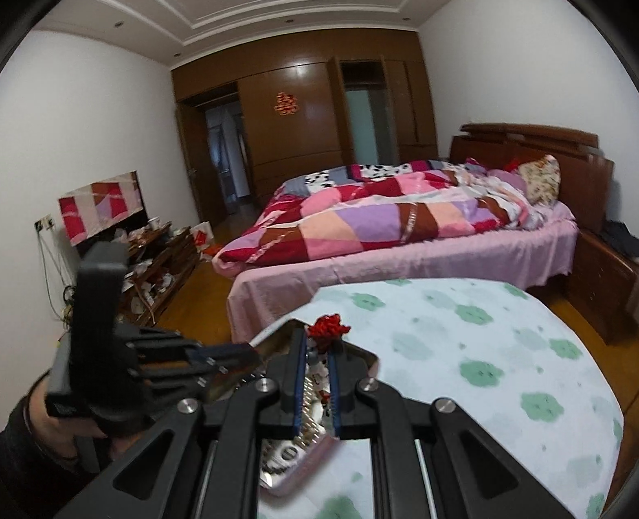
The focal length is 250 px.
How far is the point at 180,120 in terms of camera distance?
2587 millimetres

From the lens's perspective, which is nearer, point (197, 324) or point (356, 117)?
point (197, 324)

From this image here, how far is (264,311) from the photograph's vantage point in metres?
0.948

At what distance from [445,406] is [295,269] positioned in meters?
0.866

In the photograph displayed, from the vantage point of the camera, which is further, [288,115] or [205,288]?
[288,115]

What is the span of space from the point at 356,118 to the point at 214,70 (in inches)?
90.79

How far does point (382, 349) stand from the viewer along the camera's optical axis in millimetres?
332

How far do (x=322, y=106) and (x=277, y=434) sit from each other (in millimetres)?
3455

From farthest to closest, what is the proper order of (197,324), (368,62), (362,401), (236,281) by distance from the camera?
1. (368,62)
2. (197,324)
3. (236,281)
4. (362,401)

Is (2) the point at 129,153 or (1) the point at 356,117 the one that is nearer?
(2) the point at 129,153

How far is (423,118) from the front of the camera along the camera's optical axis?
288.4cm

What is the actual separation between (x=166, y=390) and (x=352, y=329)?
0.298 metres

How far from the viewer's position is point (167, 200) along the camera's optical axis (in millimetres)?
2383

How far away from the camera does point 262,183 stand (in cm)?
323.4

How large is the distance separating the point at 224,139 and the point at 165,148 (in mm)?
1881

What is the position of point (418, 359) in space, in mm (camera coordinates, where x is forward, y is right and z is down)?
(303, 136, 135)

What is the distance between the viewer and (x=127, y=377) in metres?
0.108

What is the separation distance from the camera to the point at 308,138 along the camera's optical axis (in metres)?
3.004

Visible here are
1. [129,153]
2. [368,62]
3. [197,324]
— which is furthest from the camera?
[368,62]

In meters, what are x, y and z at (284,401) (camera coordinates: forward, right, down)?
(0.071, -0.011, 0.046)

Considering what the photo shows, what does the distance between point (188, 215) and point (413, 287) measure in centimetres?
312.2

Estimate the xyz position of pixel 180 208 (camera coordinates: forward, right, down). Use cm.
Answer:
(266.6, -167.9, -64.2)

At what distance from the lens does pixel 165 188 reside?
2.355 m
